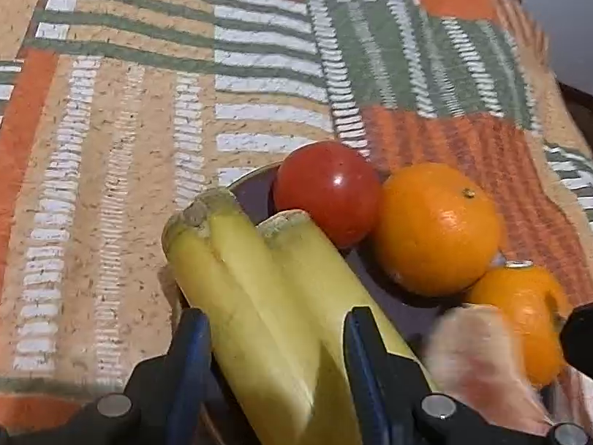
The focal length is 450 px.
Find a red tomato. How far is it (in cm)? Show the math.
Pixel: (322, 179)
Opposite edges: (284, 160), (377, 217)
Size in pixels = sqrt((377 - 284)^2 + (217 - 160)^2) = 109 px
Real size ≈ 4.8 cm
Depth = focal length * real size / size in pixels = 450 * 4.8 / 109 = 19.8 cm
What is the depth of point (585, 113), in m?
1.793
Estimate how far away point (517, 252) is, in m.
0.258
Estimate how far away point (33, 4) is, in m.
0.236
